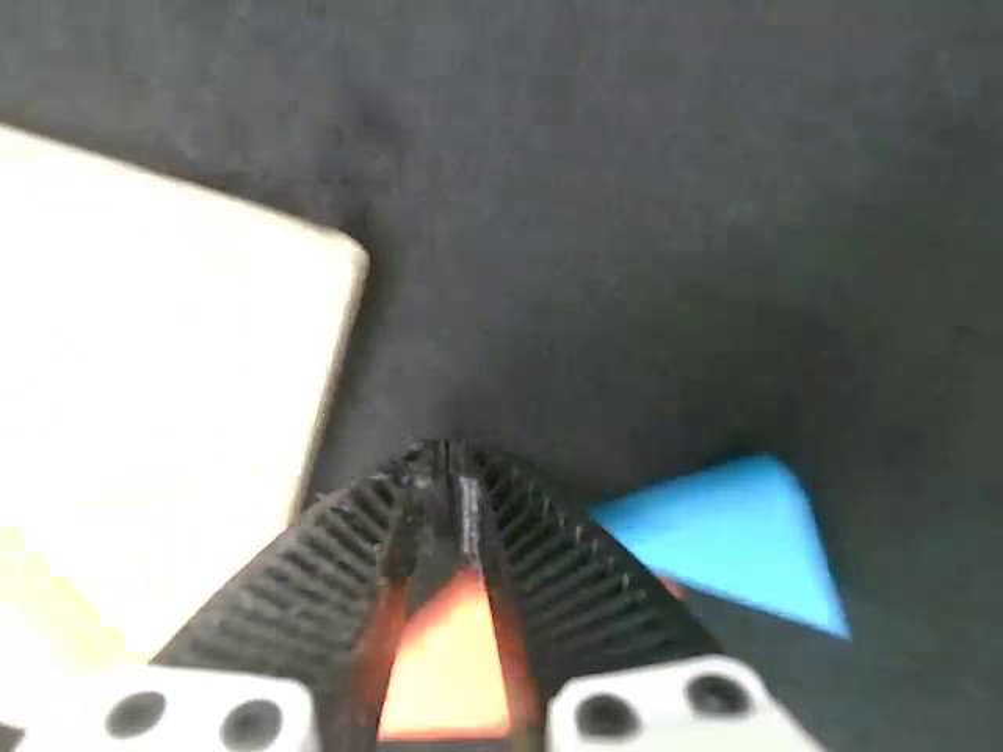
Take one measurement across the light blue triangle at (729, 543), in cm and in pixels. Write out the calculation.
True size ≈ 2.6 cm
Edge pixels: (713, 594), (759, 456)
Size in pixels = √((759 - 713)² + (594 - 456)²) = 145 px
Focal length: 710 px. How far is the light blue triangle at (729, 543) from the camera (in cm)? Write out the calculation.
Depth = focal length × true size / size in pixels = 710 × 2.6 / 145 = 12.7 cm
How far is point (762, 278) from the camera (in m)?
0.11
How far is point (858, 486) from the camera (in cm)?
12.7
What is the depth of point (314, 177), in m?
0.11
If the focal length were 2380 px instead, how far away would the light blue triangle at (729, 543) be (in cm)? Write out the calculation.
Depth = focal length × true size / size in pixels = 2380 × 2.6 / 145 = 42.7 cm
